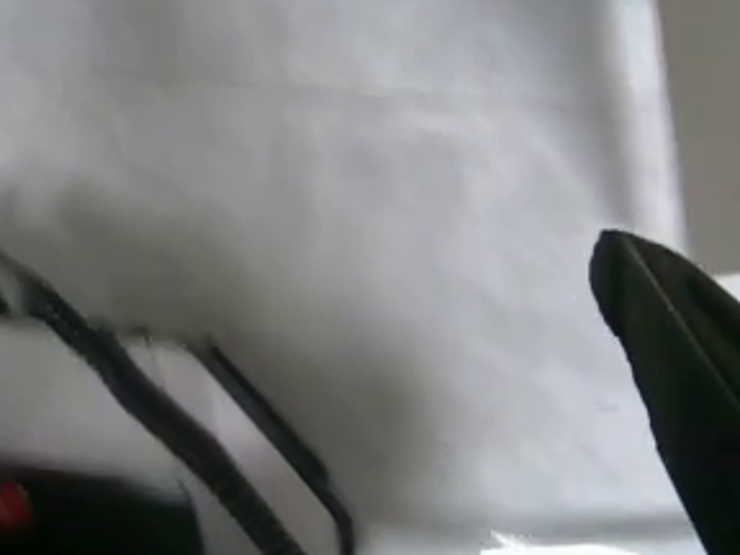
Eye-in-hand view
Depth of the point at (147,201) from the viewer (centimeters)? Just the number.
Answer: 82.4
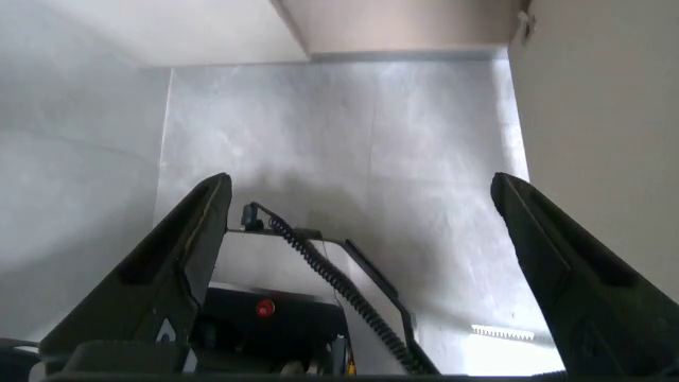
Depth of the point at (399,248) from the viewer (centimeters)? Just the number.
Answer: 78.2
